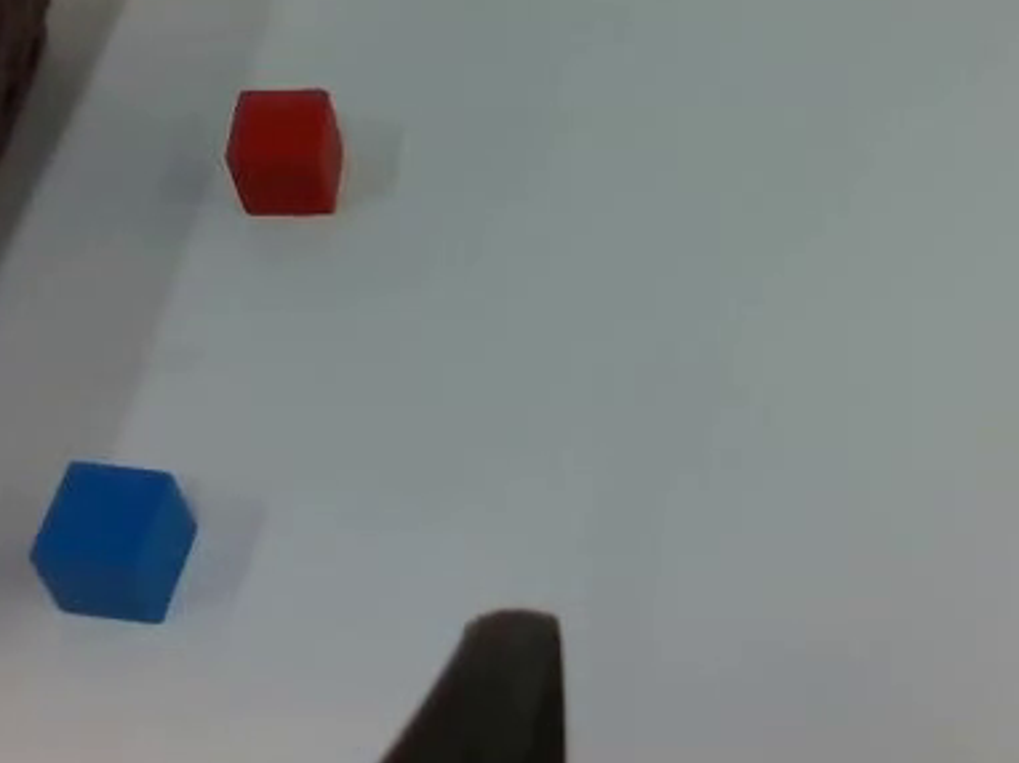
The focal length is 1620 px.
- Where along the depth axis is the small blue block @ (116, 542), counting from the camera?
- 41.4 centimetres
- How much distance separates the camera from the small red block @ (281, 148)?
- 50.3 centimetres
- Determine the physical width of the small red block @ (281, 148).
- 3.6 centimetres
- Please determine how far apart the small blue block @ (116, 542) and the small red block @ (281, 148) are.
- 14.1 centimetres
